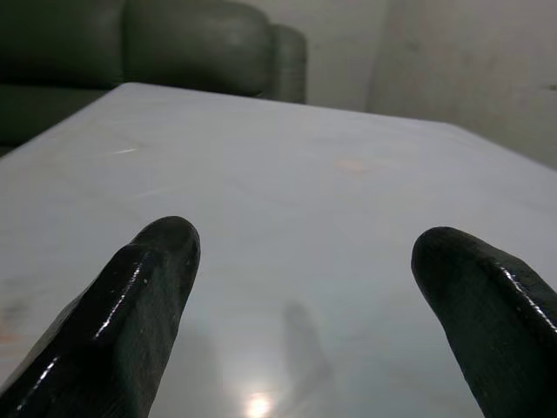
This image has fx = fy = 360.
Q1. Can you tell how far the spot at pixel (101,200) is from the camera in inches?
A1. Approximately 12.0 inches.

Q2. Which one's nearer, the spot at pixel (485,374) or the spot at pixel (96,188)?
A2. The spot at pixel (485,374).

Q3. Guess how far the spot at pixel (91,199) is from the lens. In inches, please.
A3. Approximately 11.9 inches.

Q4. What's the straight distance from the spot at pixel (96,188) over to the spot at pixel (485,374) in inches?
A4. Approximately 13.1 inches.

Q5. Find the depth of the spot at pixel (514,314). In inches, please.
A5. Approximately 2.5 inches.

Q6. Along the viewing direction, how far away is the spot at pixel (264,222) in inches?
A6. Approximately 12.2 inches.

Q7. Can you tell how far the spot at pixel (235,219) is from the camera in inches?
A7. Approximately 12.2 inches.

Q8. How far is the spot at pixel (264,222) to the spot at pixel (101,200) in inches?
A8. Approximately 5.6 inches.

